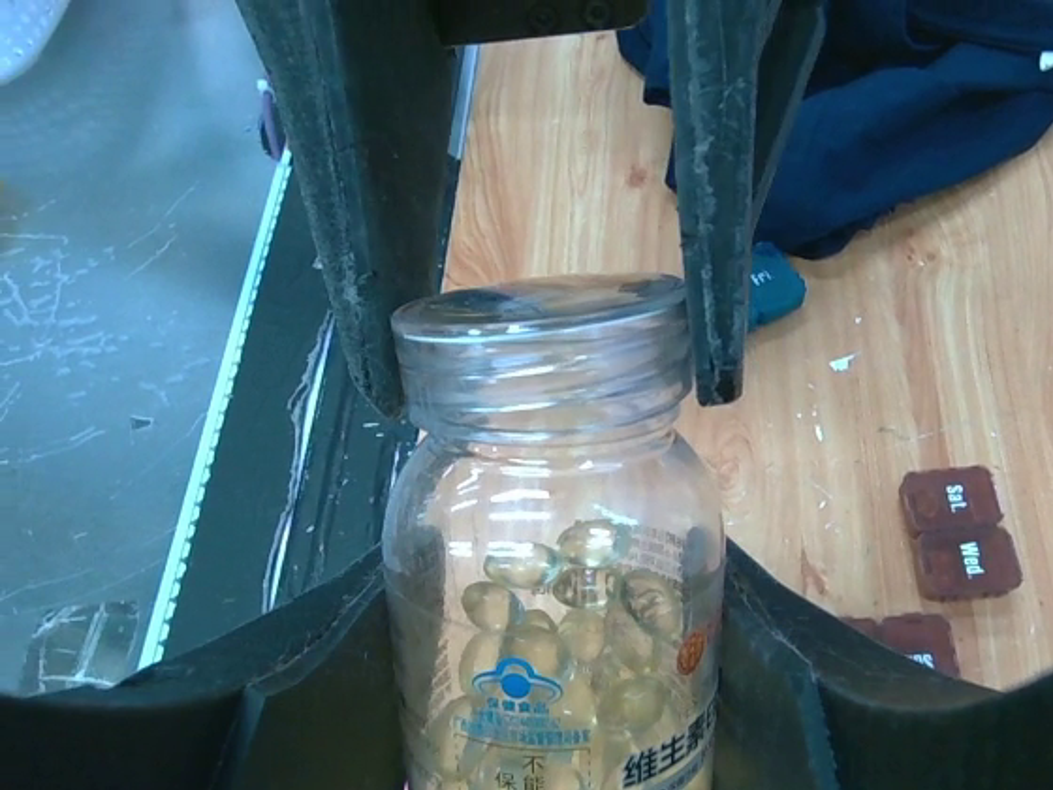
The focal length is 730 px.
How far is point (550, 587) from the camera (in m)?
0.087
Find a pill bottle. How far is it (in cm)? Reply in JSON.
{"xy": [553, 544], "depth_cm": 8.7}
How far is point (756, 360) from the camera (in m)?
0.390
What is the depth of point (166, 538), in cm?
39.1
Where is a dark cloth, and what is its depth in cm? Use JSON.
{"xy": [929, 93], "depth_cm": 37.4}
